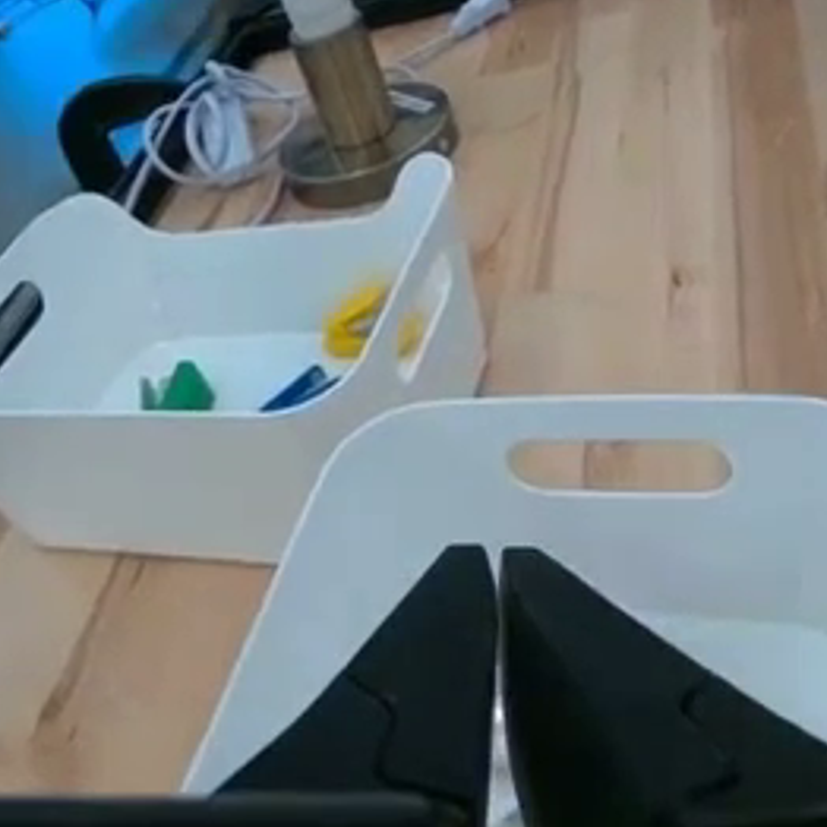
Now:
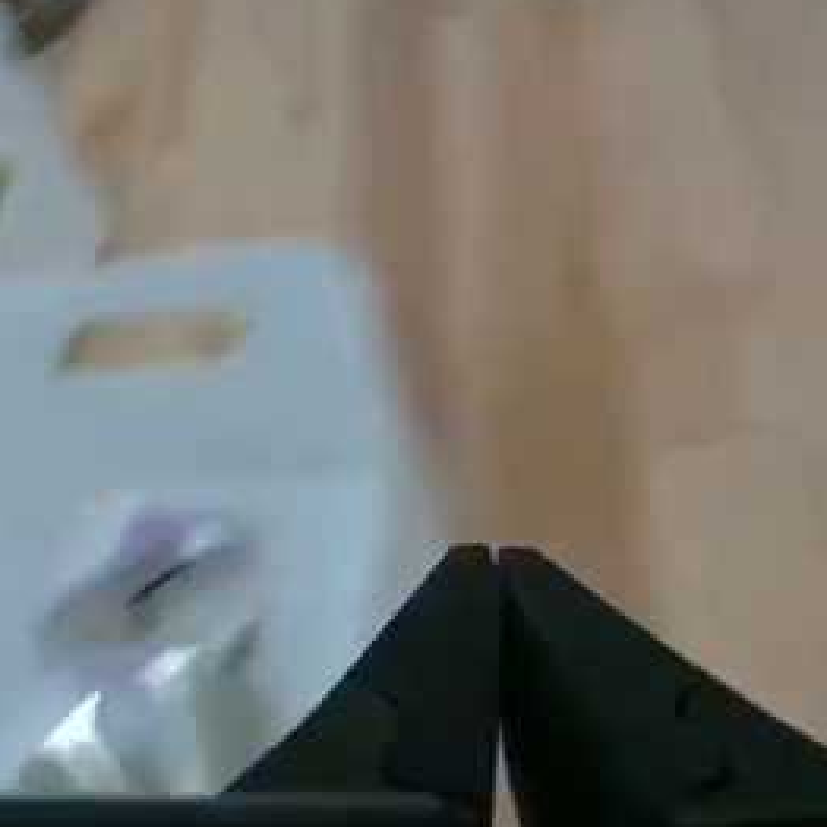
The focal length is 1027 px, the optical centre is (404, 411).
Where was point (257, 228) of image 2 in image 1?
[641, 379]
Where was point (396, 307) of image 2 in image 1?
hidden
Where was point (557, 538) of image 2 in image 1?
out of view
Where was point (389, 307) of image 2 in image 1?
hidden
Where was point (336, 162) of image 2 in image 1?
[719, 330]
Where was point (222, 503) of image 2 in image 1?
hidden
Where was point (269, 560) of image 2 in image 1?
hidden
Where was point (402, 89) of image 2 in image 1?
[783, 273]
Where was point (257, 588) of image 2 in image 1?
hidden
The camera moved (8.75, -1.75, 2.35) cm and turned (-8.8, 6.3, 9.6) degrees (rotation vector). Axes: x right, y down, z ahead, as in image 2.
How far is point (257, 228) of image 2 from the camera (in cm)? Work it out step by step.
Match in image 1: (641, 379)
Lens distortion: small
Without the rotation = (641, 379) rotated by (8.8, -6.3, -9.6) degrees = (506, 192)
Parallax in x = 506 - 257 = 249 px
Pixels from centre = 506 - 404 = 102 px
Depth = (focal length * move right - pixels from centre * move ahead) / parallax = (1027 * 8.75 - 102 * 2.35) / 249 = (8986.25 - 239.7) / 249 = 8746.55 / 249 = 35.1 cm
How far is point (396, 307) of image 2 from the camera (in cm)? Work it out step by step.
Match in image 1: hidden, so can't triangulate
Estimated depth: about 30.5 cm
